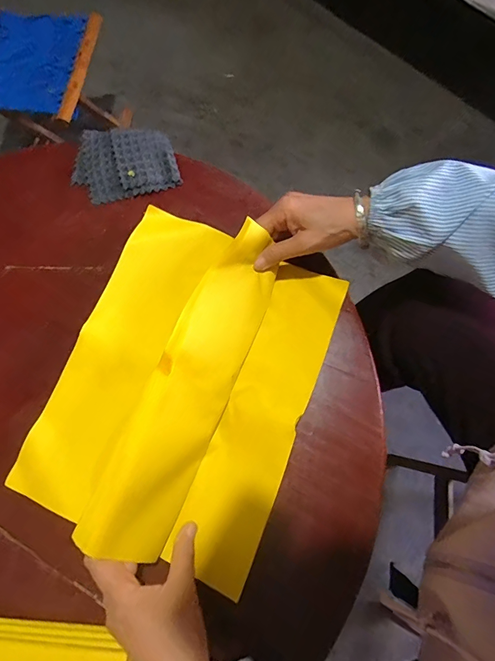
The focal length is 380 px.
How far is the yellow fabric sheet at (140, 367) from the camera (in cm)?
39.4
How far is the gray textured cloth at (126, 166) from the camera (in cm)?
51.9
